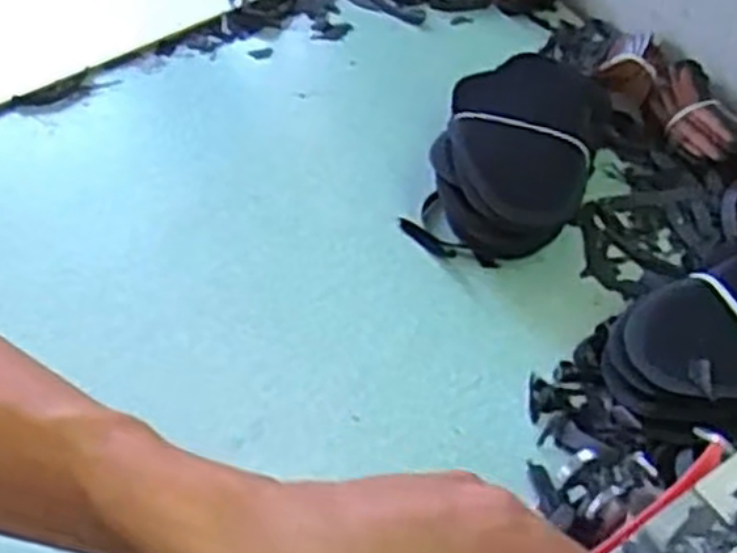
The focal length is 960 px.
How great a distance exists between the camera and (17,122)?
70.0 cm

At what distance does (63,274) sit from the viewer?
2.096 ft

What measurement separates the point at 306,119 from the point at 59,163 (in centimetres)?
17.3

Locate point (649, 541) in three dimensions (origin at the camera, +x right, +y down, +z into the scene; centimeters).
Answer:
(10.7, 10.1, 35.9)

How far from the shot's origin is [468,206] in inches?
22.95

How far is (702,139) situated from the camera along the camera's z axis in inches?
24.55

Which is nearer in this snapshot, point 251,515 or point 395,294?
point 251,515

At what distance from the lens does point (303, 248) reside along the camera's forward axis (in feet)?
2.038

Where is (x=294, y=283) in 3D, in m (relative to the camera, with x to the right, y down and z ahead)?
(-0.046, 0.004, 0.608)

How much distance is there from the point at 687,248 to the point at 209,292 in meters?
0.308

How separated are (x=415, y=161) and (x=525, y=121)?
8.5 centimetres

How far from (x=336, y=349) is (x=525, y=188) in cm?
15.2

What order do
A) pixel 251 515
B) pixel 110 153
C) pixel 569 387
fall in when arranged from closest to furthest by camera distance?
pixel 251 515
pixel 569 387
pixel 110 153

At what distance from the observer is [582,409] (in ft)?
1.802

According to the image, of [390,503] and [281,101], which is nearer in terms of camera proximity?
[390,503]

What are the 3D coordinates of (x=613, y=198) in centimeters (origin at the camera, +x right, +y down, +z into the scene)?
(16.4, -5.2, 63.2)

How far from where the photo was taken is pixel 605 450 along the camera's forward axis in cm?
51.8

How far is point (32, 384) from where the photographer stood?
12.04 inches

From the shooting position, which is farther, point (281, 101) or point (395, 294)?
point (281, 101)

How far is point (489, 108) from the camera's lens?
616 millimetres

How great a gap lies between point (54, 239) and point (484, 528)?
17.70 inches

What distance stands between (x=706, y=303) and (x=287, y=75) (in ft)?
1.160

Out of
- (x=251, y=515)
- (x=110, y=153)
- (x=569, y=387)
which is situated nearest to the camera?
(x=251, y=515)
